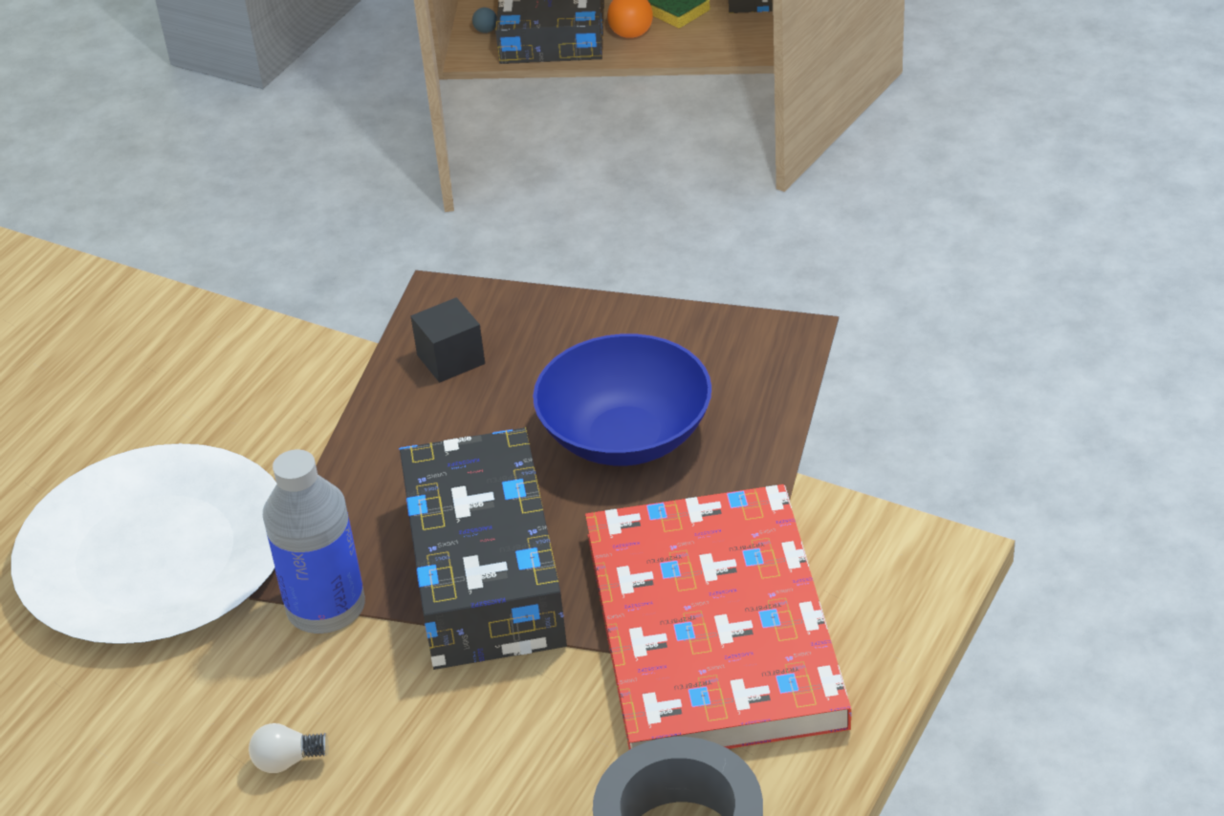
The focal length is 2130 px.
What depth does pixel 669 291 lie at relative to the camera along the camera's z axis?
112.90 inches

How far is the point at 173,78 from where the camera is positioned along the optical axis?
334.2 cm

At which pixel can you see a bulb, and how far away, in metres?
(284, 747), 1.484 metres

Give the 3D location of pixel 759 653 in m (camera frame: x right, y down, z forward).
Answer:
(0.106, 0.175, 1.523)

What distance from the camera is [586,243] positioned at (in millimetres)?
2959

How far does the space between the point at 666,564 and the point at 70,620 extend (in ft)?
1.476

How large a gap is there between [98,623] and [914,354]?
1.396 m

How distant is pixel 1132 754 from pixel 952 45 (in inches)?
54.33

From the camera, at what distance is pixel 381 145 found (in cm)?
316.8

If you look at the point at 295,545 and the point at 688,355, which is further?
the point at 688,355

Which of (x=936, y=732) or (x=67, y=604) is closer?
(x=67, y=604)

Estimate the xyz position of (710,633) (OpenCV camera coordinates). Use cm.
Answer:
(7.2, 16.3, 154.0)

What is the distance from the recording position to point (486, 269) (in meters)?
2.929

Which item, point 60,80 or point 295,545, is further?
point 60,80

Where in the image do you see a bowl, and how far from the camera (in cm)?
(622,397), 176.4 cm

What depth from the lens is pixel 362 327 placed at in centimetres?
285.4

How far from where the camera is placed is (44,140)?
323.5 centimetres

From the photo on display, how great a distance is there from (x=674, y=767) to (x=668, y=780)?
0.043 ft

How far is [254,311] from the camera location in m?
1.893
